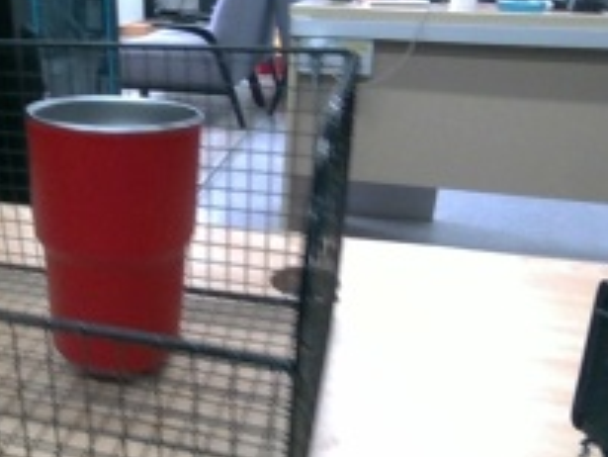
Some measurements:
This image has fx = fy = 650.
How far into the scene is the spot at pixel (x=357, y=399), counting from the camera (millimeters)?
I'd say 343 millimeters.

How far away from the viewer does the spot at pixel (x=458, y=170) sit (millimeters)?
Depth: 1648 millimeters.

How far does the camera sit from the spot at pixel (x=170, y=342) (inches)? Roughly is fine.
Approximately 8 inches.

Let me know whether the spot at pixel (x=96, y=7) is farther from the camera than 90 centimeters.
Yep

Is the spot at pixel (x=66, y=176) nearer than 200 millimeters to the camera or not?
Nope

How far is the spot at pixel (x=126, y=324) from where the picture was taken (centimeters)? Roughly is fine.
About 31 centimeters.

